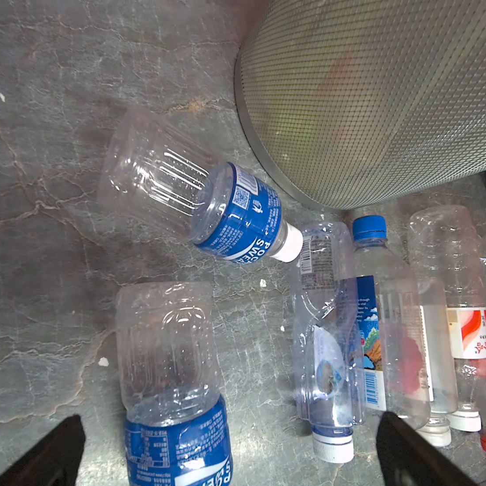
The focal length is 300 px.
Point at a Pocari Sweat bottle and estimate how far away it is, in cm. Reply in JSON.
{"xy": [176, 425], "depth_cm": 16.3}
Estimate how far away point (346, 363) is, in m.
0.24
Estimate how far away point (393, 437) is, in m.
0.09
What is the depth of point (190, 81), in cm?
26.6
